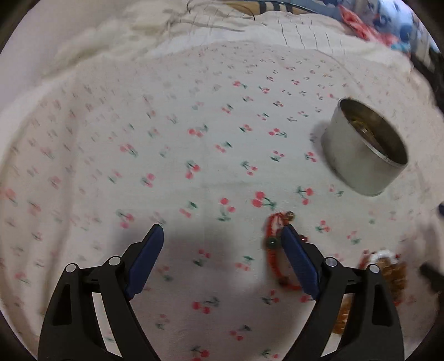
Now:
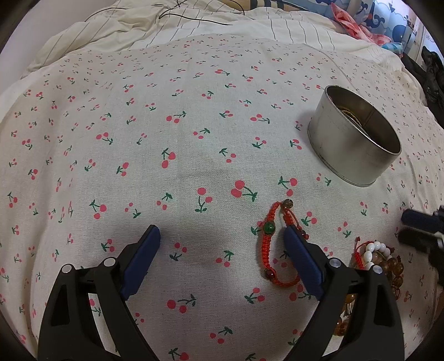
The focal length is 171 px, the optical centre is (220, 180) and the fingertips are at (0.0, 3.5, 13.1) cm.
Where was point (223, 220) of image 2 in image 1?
[244, 228]
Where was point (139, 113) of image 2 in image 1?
[161, 126]
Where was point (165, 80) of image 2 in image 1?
[185, 92]
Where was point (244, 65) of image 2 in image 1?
[259, 75]
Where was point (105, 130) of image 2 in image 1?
[128, 142]
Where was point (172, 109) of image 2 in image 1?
[194, 122]
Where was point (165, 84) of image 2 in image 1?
[185, 96]
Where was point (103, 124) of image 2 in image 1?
[126, 135]
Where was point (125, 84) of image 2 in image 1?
[144, 95]
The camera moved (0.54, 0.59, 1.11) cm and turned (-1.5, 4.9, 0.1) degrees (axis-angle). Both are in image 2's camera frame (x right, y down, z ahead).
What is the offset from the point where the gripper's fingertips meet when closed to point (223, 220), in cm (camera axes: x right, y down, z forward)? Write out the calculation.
Match in image 1: (244, 228)
Lens distortion: small
Without the rotation = (244, 228) rotated by (1.5, -4.9, -0.1) degrees = (229, 223)
Disparity in x = 229 - 223 = 6 px, too small to triangulate
Depth ≈ 11.3 cm
Right of the camera = (x - centre x) * depth / focal length = (223 - 220) * 11.3 / 171 = 0.2 cm
Down from the camera = (y - centre y) * depth / focal length = (220 - 180) * 11.3 / 171 = 2.6 cm
From the fingertips = (right, down, depth) - fingertips = (0.2, 2.6, 11.3) - (0.0, 3.5, 13.1) = (0.2, -0.9, -1.8) cm
Between the fingers? maybe
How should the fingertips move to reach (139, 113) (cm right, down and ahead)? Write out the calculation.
Match in image 1: (161, 126)
Lens distortion: too large to triangulate
Depth ≈ 15.4 cm
Right of the camera ≈ -8.5 cm
Down from the camera ≈ -7.0 cm
From the fingertips = (right, down, depth) - fingertips = (-8.5, -7.0, 15.4) - (0.0, 3.5, 13.1) = (-8.5, -10.5, 2.3) cm
Between the fingers? no
